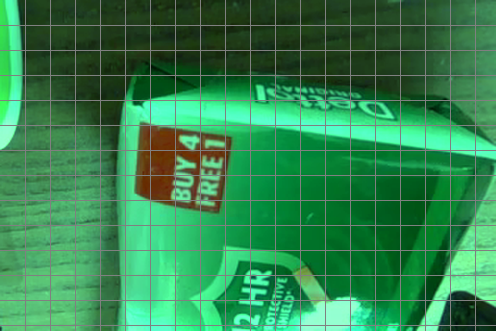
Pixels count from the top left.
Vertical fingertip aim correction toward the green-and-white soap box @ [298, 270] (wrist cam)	up
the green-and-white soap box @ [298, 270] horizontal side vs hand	right
